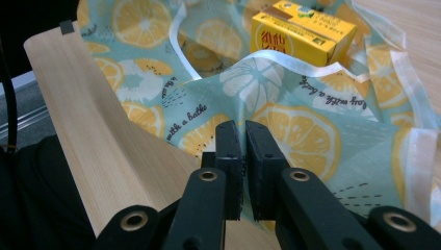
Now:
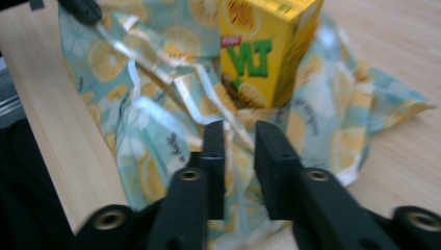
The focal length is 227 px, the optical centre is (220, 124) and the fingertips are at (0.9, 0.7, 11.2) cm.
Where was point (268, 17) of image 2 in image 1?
[303, 46]
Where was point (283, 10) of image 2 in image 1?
[318, 43]
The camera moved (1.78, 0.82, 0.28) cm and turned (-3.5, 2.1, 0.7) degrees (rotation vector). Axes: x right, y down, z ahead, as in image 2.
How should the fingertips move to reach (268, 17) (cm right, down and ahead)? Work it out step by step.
In image 1: (303, 46)
Lens distortion: small
Without the rotation = (303, 46) rotated by (3.5, -2.1, -0.7) degrees = (294, 30)
Shift in x = 294 - 268 = 26 px
Pixels from centre = 294 - 220 = 74 px
Depth = (focal length * move right - pixels from centre * move ahead) / shift = (227 * 1.78 - 74 * 0.28) / 26 = (404.06 - 20.72) / 26 = 383.34 / 26 = 14.7 cm
Right of the camera = (x - centre x) * depth / focal length = (268 - 220) * 14.7 / 227 = 3.1 cm
Down from the camera = (y - centre y) * depth / focal length = (17 - 124) * 14.7 / 227 = -6.9 cm
From the fingertips = (right, down, depth) - fingertips = (3.1, -6.9, 14.7) - (0.9, 0.7, 11.2) = (2.2, -7.6, 3.5) cm
Between the fingers? no
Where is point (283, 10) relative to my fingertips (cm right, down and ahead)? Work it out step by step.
In image 1: (318, 43)
Lens distortion: small
Without the rotation = (318, 43) rotated by (3.5, -2.1, -0.7) degrees = (309, 27)
Shift in x = 309 - 283 = 26 px
Pixels from centre = 309 - 220 = 89 px
Depth = (focal length * move right - pixels from centre * move ahead) / shift = (227 * 1.78 - 89 * 0.28) / 26 = (404.06 - 24.92) / 26 = 379.14 / 26 = 14.6 cm
Right of the camera = (x - centre x) * depth / focal length = (283 - 220) * 14.6 / 227 = 4.1 cm
Down from the camera = (y - centre y) * depth / focal length = (10 - 124) * 14.6 / 227 = -7.3 cm
From the fingertips = (right, down, depth) - fingertips = (4.1, -7.3, 14.6) - (0.9, 0.7, 11.2) = (3.2, -8.0, 3.4) cm
Between the fingers? no
